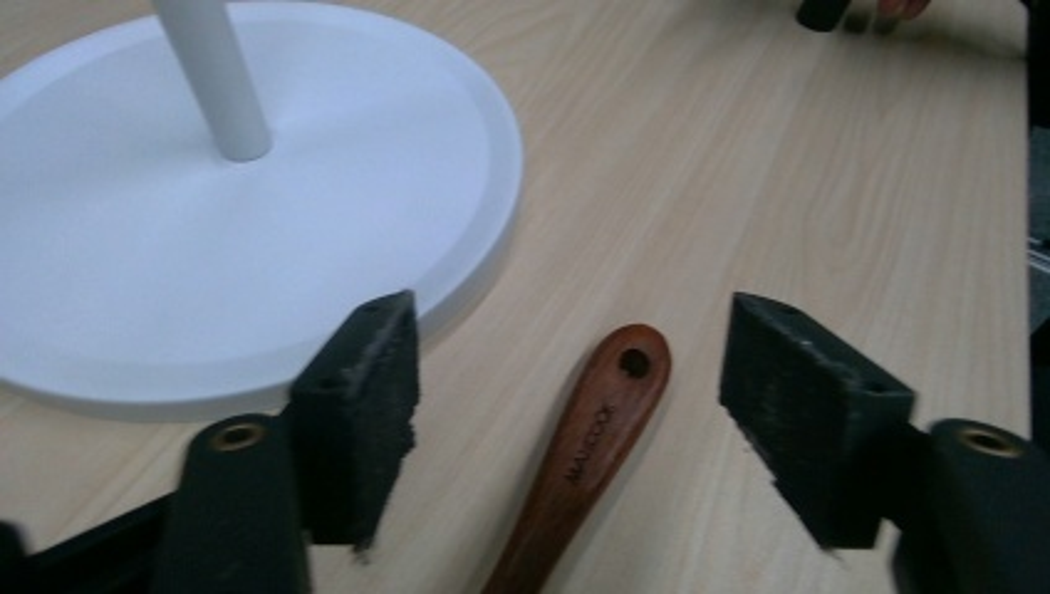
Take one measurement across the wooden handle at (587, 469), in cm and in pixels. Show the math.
Physical span ≈ 1.9 cm
Edges: (548, 450), (610, 481)
Span in the image = √((610 - 548)² + (481 - 450)²) = 69 px
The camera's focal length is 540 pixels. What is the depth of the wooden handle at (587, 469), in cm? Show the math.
Depth = focal length × physical span / span in the image = 540 × 1.9 / 69 = 14.9 cm
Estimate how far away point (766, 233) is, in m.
0.21
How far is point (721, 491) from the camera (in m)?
0.15
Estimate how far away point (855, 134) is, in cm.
25.5
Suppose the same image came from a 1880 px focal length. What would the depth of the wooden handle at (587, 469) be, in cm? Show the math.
Depth = focal length × physical span / span in the image = 1880 × 1.9 / 69 = 51.8 cm
